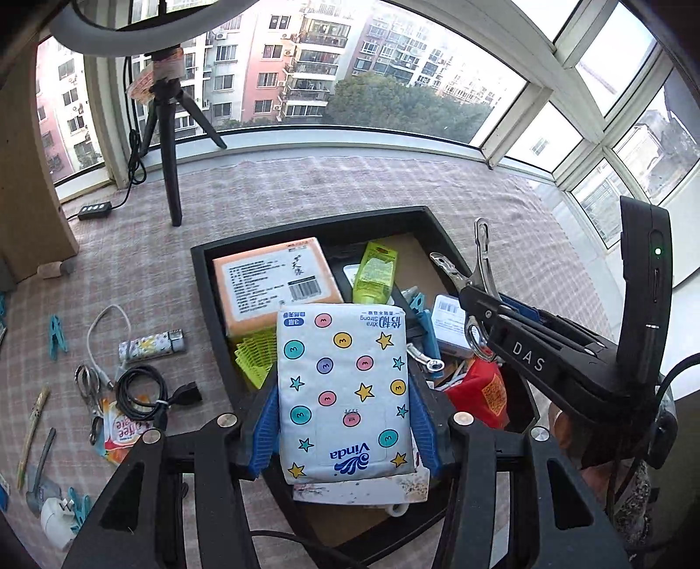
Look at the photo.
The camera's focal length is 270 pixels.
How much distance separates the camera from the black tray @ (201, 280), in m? 0.231 m.
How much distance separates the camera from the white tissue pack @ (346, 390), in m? 0.099 m.
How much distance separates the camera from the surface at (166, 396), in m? 0.205 m.
